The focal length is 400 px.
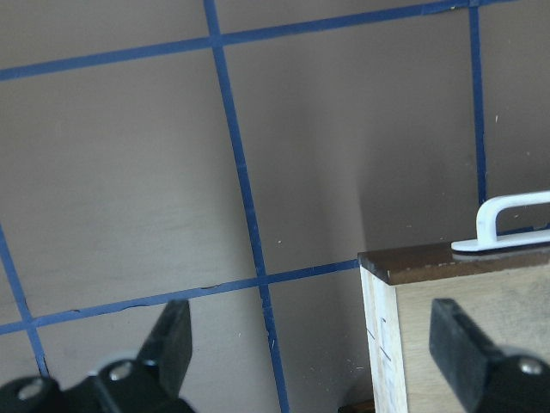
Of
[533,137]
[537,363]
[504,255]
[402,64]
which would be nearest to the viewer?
[537,363]

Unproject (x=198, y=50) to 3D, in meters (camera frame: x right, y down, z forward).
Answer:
(-0.075, -0.140, 0.361)

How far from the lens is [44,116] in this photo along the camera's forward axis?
1.185 feet

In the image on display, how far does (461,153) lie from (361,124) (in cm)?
10.7

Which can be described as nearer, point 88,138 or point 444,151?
point 88,138

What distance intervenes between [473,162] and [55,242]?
417 mm

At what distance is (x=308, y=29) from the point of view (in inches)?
14.41

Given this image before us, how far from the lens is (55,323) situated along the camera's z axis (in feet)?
1.31

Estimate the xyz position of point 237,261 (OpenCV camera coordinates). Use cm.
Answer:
(-4.4, 5.5, 40.2)

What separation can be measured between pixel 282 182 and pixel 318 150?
1.85 inches

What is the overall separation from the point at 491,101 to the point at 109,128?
366 millimetres

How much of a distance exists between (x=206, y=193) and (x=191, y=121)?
6.8 cm

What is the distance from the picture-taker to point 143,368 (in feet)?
0.34

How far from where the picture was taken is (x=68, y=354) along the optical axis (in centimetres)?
40.7

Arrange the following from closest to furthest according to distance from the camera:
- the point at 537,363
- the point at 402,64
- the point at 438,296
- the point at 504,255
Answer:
the point at 537,363, the point at 504,255, the point at 438,296, the point at 402,64

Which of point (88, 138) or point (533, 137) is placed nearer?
point (88, 138)

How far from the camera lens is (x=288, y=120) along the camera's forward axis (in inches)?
14.96

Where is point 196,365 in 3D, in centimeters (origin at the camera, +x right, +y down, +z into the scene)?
(-9.0, 16.7, 42.1)

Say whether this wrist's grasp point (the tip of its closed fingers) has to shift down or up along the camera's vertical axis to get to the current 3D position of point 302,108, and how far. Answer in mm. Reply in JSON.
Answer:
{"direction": "up", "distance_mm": 130}

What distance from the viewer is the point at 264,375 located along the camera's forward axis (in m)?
0.43

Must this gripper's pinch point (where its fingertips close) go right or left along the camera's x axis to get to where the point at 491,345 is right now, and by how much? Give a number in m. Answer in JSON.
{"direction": "right", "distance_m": 0.045}

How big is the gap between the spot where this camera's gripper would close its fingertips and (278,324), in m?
0.27

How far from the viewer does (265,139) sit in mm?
382

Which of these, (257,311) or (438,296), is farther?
(257,311)

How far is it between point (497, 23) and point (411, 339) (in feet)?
0.99

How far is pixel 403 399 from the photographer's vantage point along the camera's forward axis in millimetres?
270

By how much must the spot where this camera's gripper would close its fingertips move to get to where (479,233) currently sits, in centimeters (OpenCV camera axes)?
(12.7, -1.9, 12.1)
